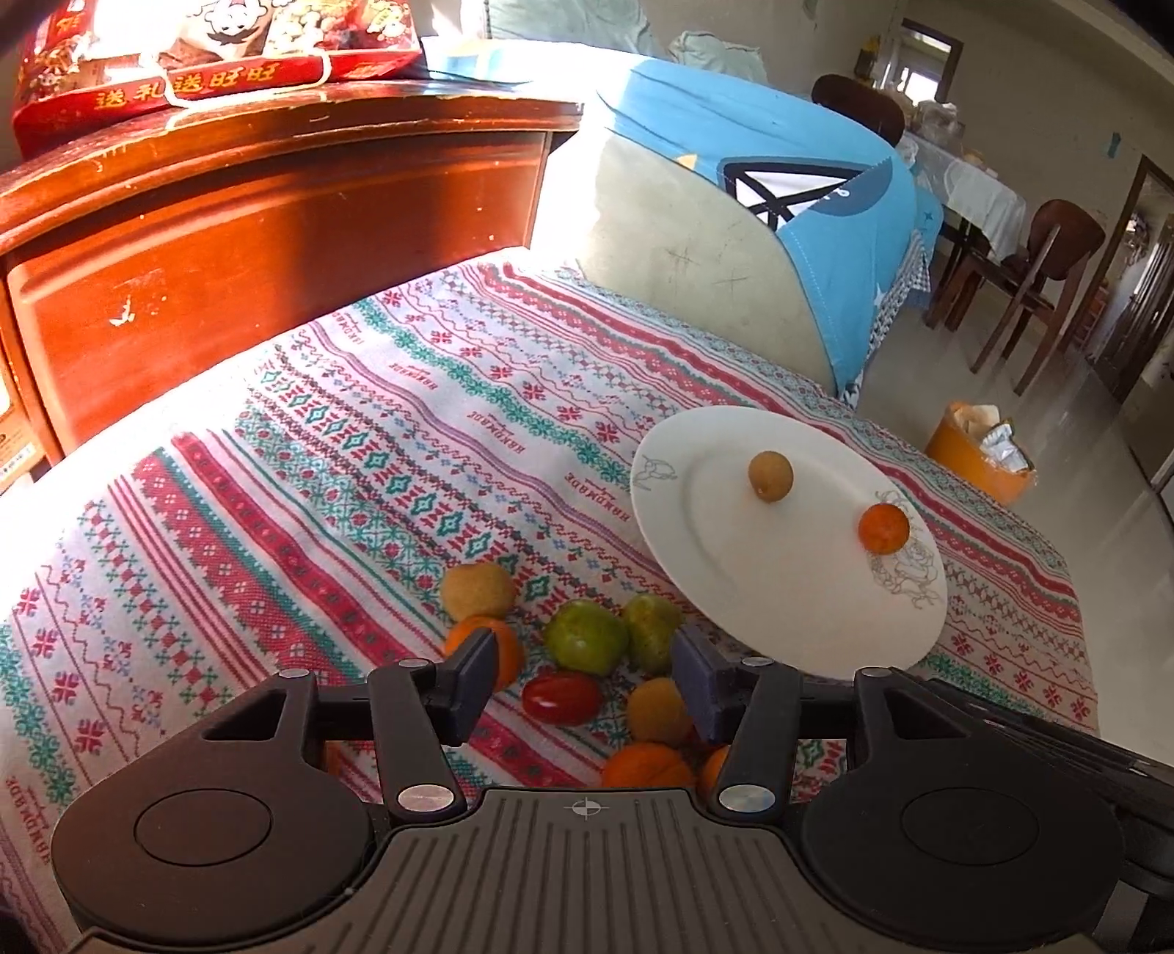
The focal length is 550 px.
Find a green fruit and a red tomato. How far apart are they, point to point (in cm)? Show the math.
Green fruit: at (585, 637), depth ≈ 20.1 cm
Red tomato: at (560, 697), depth ≈ 18.9 cm
Gap across the image ≈ 2.2 cm
Depth gap = 20.1 - 18.9 = 1.2 cm
Distance = √(gap across the image² + depth gap²) = √(2.2² + 1.2²) = 2.5 cm
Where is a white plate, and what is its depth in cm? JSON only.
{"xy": [784, 574], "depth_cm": 26.9}
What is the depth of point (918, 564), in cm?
28.7
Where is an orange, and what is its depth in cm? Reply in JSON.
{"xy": [642, 763], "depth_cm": 16.8}
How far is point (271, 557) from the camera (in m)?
0.209
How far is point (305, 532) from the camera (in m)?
0.223
